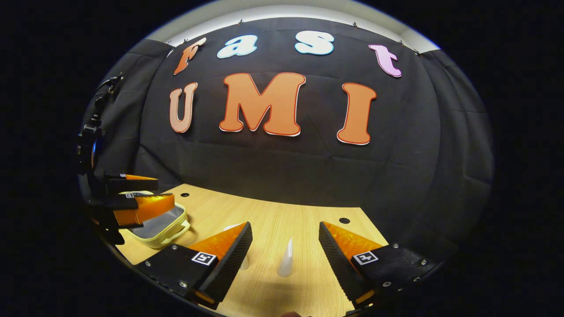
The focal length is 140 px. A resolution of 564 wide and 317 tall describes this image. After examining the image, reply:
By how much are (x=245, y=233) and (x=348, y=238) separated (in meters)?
0.100

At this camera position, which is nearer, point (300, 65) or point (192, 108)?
point (300, 65)

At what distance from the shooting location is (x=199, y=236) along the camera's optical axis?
14.34 inches

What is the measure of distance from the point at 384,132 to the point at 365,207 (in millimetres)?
458

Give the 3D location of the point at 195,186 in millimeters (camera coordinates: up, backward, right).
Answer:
(-169, -744, -532)

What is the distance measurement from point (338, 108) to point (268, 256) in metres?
0.659

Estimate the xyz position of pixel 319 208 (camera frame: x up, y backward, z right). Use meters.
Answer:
(-0.261, -0.667, 0.191)

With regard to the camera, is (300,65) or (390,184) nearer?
(300,65)

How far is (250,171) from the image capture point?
2.137 ft

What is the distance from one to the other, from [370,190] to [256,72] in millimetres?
843

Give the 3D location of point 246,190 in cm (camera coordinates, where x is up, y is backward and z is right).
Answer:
(-16.5, -70.2, -18.1)

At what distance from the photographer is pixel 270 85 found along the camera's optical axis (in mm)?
501

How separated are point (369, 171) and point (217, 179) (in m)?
0.775

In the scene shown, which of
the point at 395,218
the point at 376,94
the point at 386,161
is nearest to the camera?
the point at 376,94

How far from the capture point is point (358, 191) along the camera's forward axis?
0.622m

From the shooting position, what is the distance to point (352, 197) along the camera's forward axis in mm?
638

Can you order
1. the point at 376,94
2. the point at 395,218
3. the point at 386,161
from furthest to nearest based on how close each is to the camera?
the point at 395,218 > the point at 386,161 > the point at 376,94

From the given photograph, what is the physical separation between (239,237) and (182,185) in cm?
86.7

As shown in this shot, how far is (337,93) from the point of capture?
1.595 feet

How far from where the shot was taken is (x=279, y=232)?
18.28 inches

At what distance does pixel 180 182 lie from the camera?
2.406 feet

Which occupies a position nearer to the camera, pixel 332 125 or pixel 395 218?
pixel 332 125

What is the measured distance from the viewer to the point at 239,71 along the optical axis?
0.497 metres
